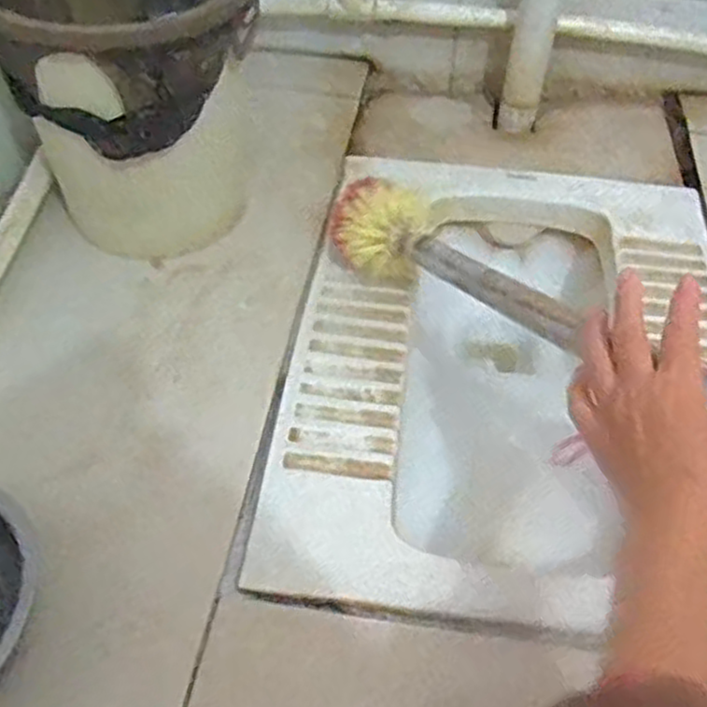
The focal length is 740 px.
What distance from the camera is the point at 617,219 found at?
813 mm

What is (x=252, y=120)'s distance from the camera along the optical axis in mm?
879

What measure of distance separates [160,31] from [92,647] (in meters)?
0.450

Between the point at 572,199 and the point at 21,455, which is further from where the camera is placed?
the point at 572,199

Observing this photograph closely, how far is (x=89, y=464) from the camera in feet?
1.989

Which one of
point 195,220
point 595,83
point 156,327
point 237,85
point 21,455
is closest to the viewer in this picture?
point 21,455

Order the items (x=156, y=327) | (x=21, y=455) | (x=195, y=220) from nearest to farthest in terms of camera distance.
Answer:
(x=21, y=455) → (x=156, y=327) → (x=195, y=220)

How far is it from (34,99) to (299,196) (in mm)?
293

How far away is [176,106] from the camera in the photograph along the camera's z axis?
611 millimetres

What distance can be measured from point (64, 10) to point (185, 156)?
0.165 metres

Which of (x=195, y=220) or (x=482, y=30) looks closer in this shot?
(x=195, y=220)

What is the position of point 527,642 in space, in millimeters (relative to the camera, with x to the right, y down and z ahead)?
(120, 199, 502)

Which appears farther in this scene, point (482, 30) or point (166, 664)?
point (482, 30)

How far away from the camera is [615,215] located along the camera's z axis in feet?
2.693

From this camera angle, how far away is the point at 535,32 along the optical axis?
0.902 m

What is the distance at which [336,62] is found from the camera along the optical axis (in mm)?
1021

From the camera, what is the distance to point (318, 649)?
505 mm

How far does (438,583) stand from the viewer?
0.539 meters

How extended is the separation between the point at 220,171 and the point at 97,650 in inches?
19.59

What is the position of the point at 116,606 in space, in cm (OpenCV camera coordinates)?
(-16.1, 17.3, 51.1)

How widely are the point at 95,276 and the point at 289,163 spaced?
0.263 metres

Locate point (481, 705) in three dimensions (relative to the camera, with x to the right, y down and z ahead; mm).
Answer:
(85, 234, 485)

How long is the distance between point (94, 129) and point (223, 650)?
423mm
